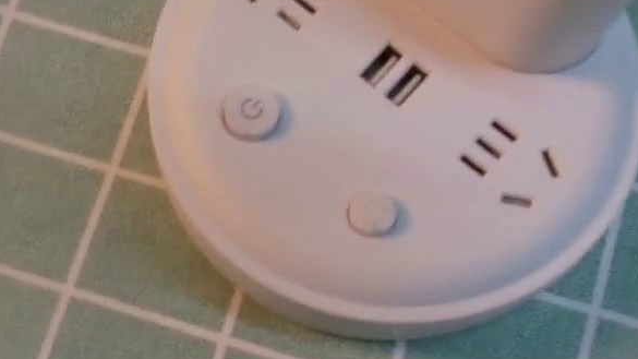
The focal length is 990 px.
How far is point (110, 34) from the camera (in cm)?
30.0
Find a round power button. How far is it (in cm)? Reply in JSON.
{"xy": [250, 100], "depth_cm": 26.1}
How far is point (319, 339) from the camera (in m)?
0.275
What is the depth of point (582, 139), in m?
0.255
